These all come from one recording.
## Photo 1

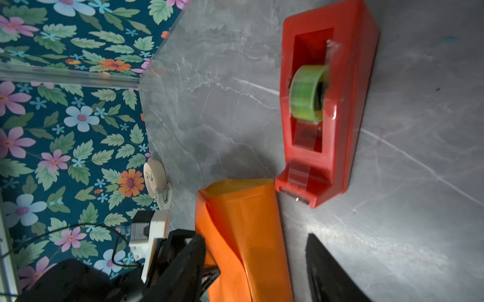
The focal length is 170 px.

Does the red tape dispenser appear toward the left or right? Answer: right
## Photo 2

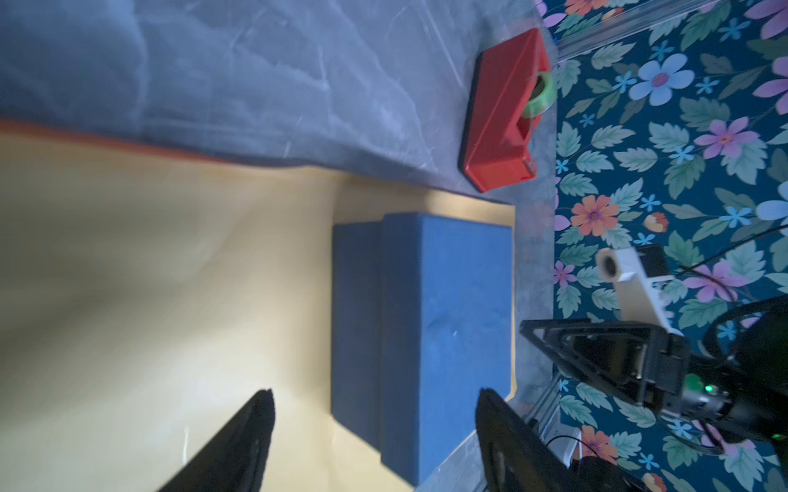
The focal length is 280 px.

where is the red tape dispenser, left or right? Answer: right
